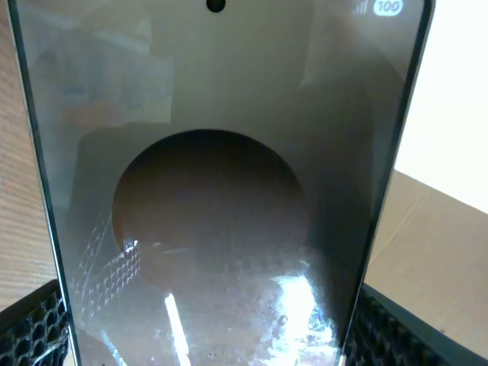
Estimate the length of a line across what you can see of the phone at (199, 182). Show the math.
Physical span: about 8.1 cm
Edges: (42, 182), (387, 182)
Span in pixels = 387 - 42 = 345 px
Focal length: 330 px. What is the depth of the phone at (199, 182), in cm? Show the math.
Distance from the camera = focal length * physical span / span in pixels = 330 * 8.1 / 345 = 7.7 cm
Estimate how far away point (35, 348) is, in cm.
7.9
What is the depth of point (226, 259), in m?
0.085
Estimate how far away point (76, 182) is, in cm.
7.8
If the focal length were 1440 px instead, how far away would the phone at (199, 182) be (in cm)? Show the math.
Distance from the camera = focal length * physical span / span in pixels = 1440 * 8.1 / 345 = 33.8 cm
